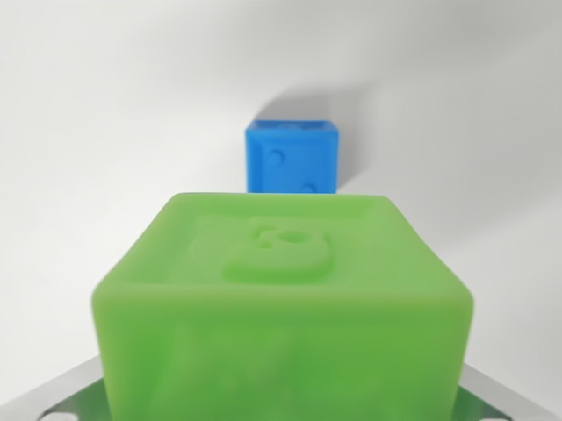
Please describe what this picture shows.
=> The picture shows two toy-like blocks, one close to the camera and another behind it, with parts of a gripper visible at the lower corners.
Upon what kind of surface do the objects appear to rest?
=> A plain, white surface
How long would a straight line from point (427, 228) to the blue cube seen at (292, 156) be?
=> 13 cm.
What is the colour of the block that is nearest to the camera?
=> Bright green
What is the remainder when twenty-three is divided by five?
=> The remainder is three.
